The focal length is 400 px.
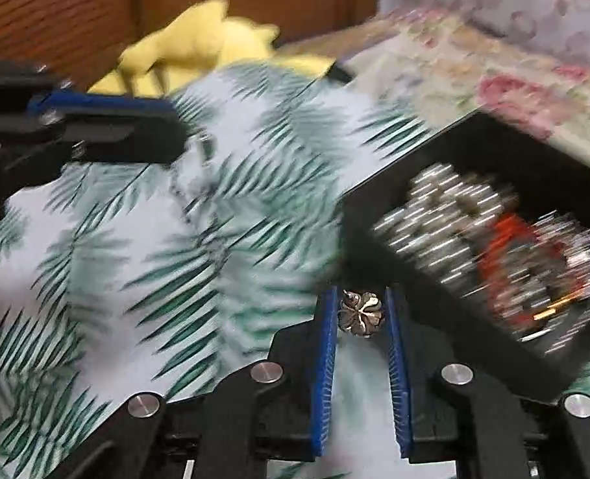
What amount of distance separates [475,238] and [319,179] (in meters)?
0.12

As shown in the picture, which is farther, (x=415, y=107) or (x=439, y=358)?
(x=415, y=107)

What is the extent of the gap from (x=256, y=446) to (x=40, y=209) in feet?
1.02

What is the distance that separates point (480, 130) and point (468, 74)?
0.93m

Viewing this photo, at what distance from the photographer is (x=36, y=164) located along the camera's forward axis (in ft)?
0.31

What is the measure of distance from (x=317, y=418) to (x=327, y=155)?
0.796ft

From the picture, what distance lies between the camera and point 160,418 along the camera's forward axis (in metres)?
0.07

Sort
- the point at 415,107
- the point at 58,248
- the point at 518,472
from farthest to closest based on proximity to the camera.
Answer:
the point at 415,107 → the point at 58,248 → the point at 518,472

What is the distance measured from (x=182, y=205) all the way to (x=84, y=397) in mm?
146

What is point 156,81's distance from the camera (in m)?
0.63

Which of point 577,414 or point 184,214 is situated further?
point 184,214

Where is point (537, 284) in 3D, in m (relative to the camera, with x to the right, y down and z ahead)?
(0.124, 0.027, 0.180)

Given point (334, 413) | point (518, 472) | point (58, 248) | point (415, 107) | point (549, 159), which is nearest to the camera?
point (518, 472)

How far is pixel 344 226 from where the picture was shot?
0.617 feet

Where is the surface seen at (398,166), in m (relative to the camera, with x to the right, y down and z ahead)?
(0.052, -0.037, 0.196)

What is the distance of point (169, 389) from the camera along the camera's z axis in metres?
0.19

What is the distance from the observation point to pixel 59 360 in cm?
20.0

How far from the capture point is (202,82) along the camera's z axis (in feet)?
1.31

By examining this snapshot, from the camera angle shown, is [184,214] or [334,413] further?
[184,214]

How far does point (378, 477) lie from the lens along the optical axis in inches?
5.84

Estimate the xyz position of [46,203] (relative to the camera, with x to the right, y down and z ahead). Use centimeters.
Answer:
(-21.5, -2.4, 29.5)

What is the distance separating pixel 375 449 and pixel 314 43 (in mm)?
1069

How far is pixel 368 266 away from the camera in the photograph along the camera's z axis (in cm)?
18.9
